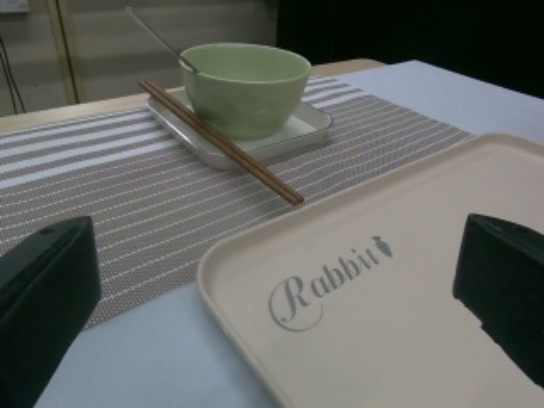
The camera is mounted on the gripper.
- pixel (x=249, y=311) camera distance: 0.193 m
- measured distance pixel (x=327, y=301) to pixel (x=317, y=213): 0.075 m
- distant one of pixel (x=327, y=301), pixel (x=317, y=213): pixel (x=317, y=213)
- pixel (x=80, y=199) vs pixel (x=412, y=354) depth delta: 0.070 m
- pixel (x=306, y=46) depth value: 1.502 m
